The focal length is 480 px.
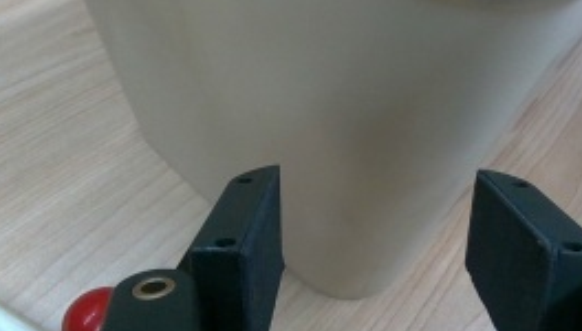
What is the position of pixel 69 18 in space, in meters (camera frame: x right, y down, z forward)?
(-0.114, -0.076, 0.263)

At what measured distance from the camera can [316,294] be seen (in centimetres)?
18.1

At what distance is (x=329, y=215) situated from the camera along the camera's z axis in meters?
0.124

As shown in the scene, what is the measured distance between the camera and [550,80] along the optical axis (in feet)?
0.830

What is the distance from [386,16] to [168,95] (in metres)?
0.106

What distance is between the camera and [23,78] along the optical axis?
238 mm

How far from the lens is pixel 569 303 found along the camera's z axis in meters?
0.070

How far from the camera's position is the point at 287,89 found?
106 millimetres

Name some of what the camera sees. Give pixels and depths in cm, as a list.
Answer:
- bin wall (329,69): 9.2 cm

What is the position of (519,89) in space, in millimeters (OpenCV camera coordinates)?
(44, -15, 90)

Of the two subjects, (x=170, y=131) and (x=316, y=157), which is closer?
(x=316, y=157)

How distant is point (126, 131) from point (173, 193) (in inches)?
1.58

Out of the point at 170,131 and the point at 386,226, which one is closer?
the point at 386,226

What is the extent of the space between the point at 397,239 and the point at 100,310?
0.096 meters

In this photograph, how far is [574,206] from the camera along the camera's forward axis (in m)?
0.207

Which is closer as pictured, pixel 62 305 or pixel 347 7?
pixel 347 7

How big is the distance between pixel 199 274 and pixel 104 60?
200 millimetres

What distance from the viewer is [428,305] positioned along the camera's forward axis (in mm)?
179
